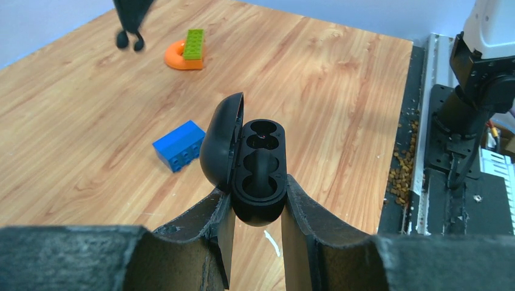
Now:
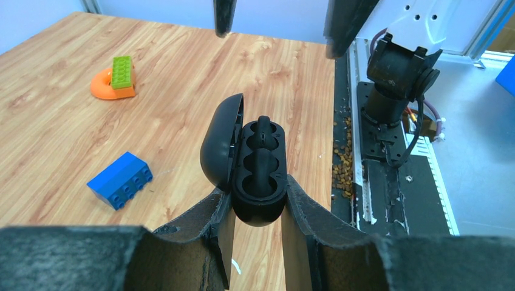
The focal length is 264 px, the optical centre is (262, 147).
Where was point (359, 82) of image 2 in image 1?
[434, 84]
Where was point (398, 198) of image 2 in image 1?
[460, 217]
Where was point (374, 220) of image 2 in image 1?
[428, 234]
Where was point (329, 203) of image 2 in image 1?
[380, 207]
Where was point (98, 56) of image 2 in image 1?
[174, 27]
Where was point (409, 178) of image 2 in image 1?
[477, 198]
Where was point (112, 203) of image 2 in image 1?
[171, 165]
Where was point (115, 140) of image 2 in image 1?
[180, 108]
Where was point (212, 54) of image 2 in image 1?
[281, 36]
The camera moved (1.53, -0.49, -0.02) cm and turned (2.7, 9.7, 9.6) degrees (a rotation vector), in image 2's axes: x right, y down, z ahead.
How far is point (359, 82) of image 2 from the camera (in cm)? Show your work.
Match in image 1: (434, 84)
Lens distortion: small
With the camera's turn undone = (434, 84) rotated by (-2.7, -9.7, -9.6) degrees = (365, 80)
Shift in x = 365 - 359 = 6 px, too small to triangulate
Depth ≈ 53.4 cm
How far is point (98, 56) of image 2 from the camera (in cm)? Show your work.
Match in image 1: (174, 27)
Lens distortion: small
With the camera's turn undone = (174, 27) rotated by (-2.7, -9.7, -9.6) degrees = (104, 54)
Shift in x = 104 - 98 = 6 px, too small to triangulate
Depth ≈ 56.8 cm
